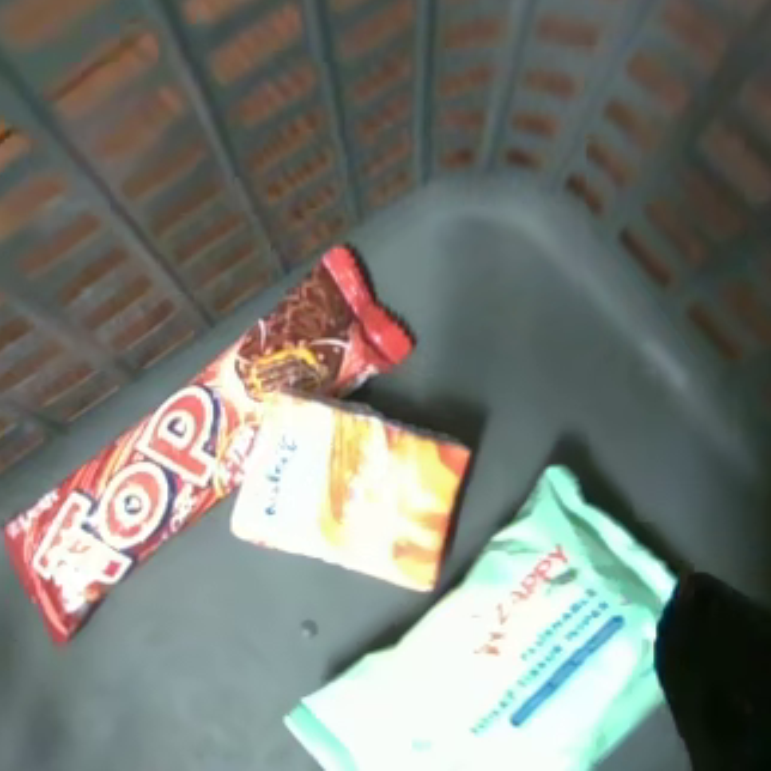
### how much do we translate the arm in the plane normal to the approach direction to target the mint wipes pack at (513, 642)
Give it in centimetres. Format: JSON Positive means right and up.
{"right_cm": 7.6, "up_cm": -12.5}

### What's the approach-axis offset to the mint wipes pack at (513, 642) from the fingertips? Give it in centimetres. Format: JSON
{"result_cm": 11.0}

